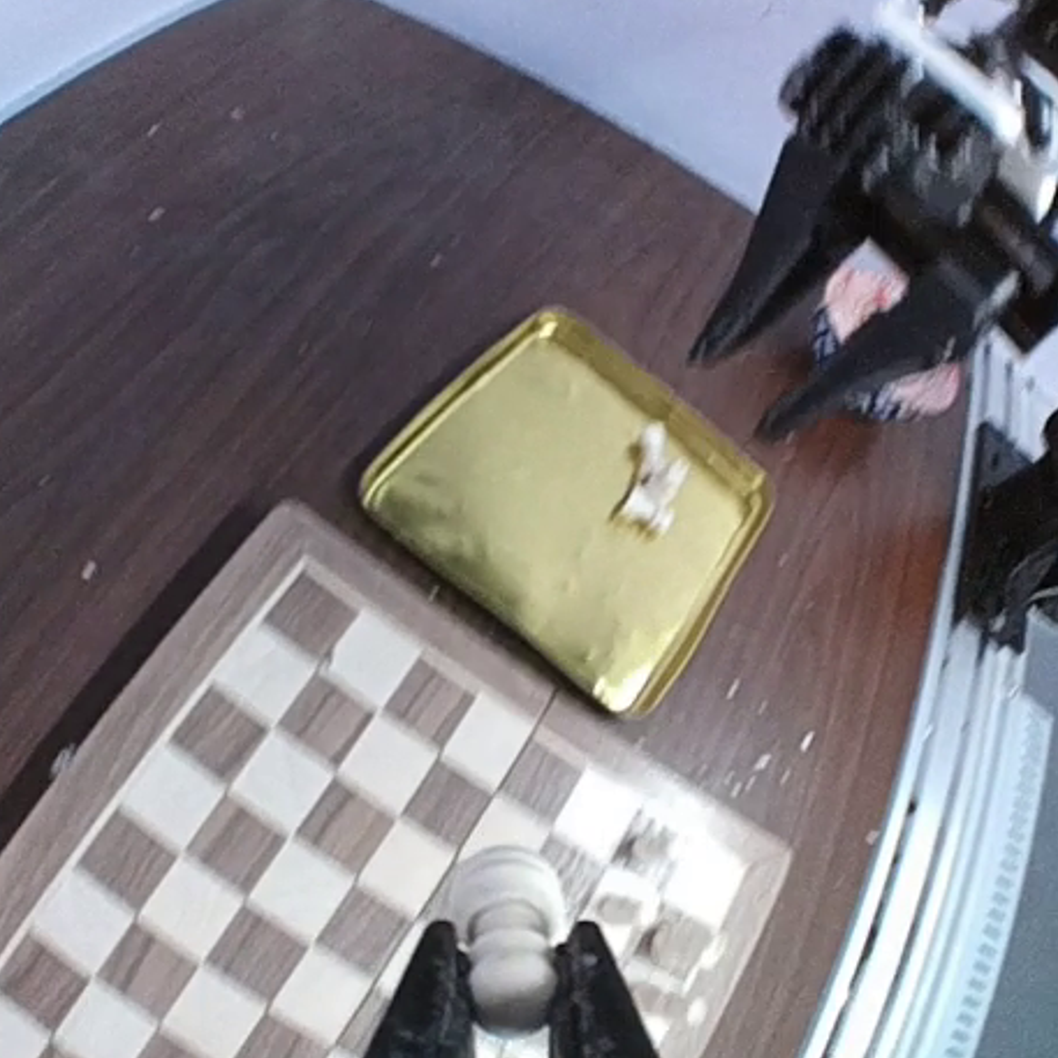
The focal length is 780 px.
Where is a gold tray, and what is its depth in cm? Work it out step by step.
Pixel: (501, 485)
Endpoints: (442, 392), (714, 611)
Size in pixels = √((714 − 442)² + (611 − 392)²) = 349 px
Real size ≈ 18.2 cm
Depth = focal length × real size / size in pixels = 780 × 18.2 / 349 = 40.7 cm
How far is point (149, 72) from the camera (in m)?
0.45
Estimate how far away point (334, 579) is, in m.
0.32
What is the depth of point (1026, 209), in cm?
16.0
